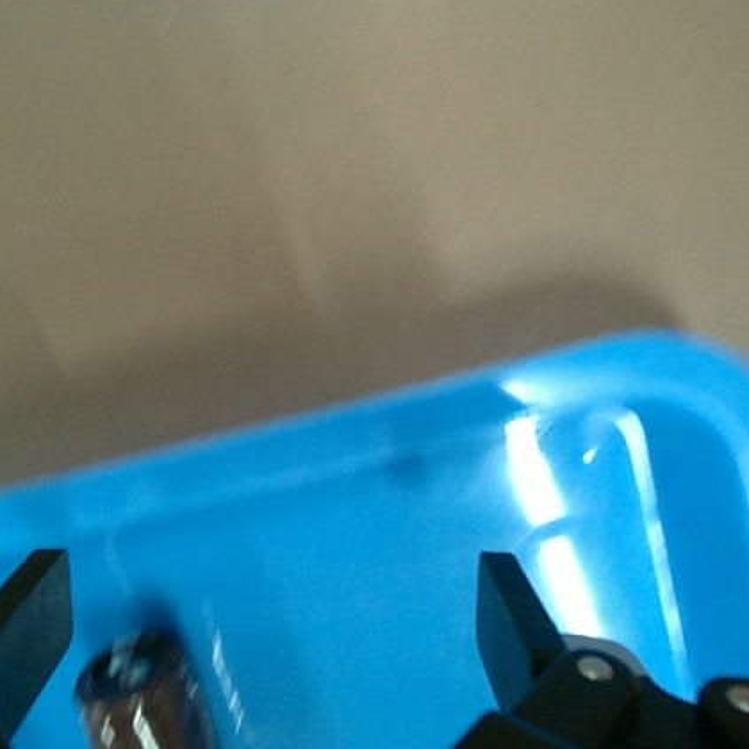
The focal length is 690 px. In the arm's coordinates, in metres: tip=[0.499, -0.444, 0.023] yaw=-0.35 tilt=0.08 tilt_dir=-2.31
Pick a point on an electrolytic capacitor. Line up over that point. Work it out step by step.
Electrolytic capacitor: at (139, 694)
Going straight down, the gripper lands at: (283, 535)
Gap right in the picture ≈ -0.035 m
Gap up in the picture ≈ -0.029 m
Picture right, in the arm's axes = (cos(yaw), sin(yaw)) = (cos(-0.35), sin(-0.35)) = (0.939, -0.343)
Picture up, in the arm's axes = (-sin(yaw), cos(yaw)) = (0.343, 0.939)
Move = gap right × picture right + gap up × picture up = -0.035 × (0.939, -0.343) + (-0.029) × (0.343, 0.939) = (-0.043, -0.015) m
New position = tip + move = (0.499, -0.444) + (-0.043, -0.015) = (0.456, -0.459) m
Distance to move = √((-0.043)² + (-0.015)²) = 0.046 m
Lined up before the move (within 0.02 m)? 0.046 ≥ 0.02, so no
